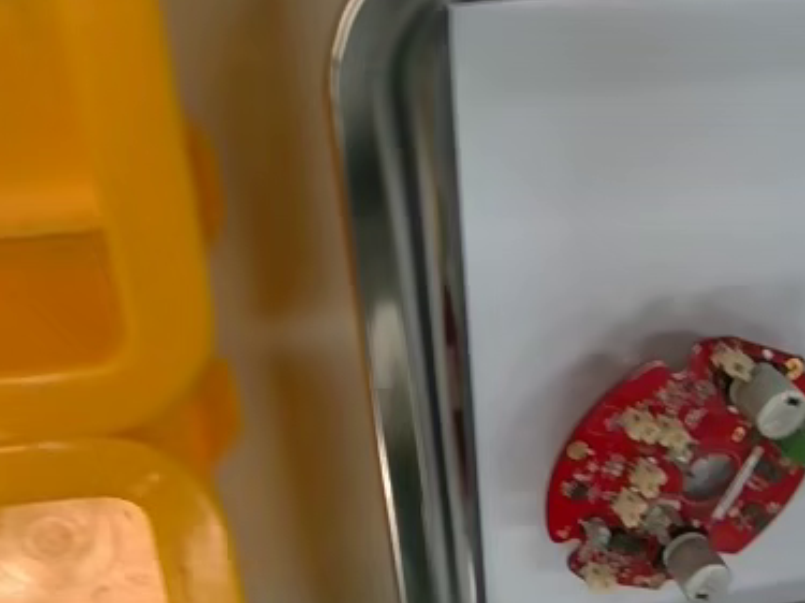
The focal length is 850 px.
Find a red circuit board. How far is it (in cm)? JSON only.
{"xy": [660, 453], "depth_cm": 24.7}
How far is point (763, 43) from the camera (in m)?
0.22
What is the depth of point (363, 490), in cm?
25.7
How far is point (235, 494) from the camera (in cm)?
25.2
